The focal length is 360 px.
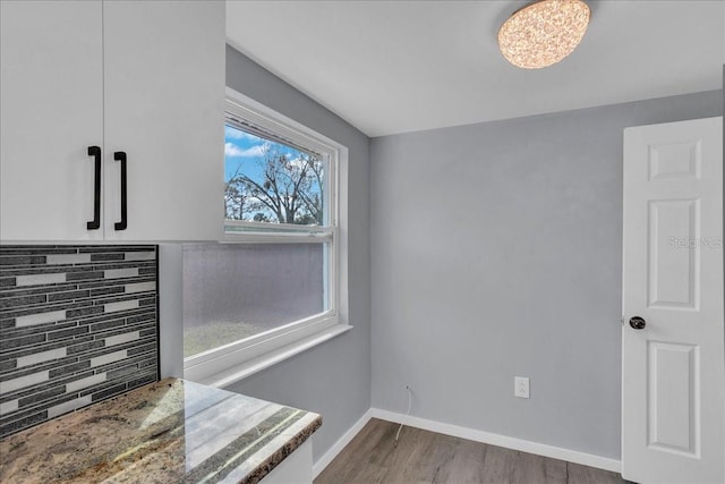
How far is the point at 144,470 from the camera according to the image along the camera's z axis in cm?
77

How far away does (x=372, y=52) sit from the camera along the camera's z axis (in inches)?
63.5

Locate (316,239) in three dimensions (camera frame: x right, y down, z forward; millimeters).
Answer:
(-303, -15, 2369)

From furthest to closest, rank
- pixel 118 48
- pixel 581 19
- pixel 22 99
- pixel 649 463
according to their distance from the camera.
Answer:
pixel 649 463 > pixel 581 19 > pixel 118 48 > pixel 22 99

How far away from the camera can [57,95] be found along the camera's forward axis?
69 cm

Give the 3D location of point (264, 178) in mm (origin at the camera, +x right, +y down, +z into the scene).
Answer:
(-526, -340, 1928)

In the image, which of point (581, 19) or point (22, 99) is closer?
point (22, 99)

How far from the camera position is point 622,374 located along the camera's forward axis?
2078 millimetres

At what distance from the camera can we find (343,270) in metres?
2.58

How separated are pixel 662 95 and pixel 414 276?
6.12 feet

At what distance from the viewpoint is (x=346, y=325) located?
2.54m

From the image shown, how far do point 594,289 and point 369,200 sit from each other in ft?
5.44

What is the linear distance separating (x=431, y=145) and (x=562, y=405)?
1.98 m

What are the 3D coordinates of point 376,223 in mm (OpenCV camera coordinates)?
(113, -145, 2875)

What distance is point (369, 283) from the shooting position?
2.88m

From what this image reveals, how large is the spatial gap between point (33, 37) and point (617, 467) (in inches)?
124

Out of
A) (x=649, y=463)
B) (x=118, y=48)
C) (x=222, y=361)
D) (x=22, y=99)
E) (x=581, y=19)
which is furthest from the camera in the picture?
(x=649, y=463)

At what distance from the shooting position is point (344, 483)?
2076mm

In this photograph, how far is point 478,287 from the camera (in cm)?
255

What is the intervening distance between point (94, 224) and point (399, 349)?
2.39 m

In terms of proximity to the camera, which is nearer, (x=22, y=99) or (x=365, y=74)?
(x=22, y=99)

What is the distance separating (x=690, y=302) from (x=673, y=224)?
418 millimetres

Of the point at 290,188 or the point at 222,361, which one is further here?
the point at 290,188
